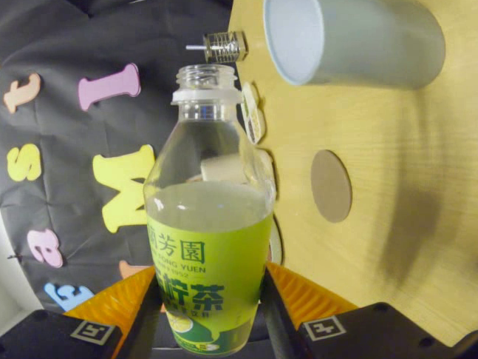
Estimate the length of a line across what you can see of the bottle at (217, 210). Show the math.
Actual size ≈ 5.1 cm
Opposite edges: (144, 202), (271, 217)
Size in pixels = √((271 − 144)² + (217 − 202)²) = 128 px
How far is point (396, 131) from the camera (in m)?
0.13
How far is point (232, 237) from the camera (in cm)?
8.3
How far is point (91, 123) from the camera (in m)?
0.85
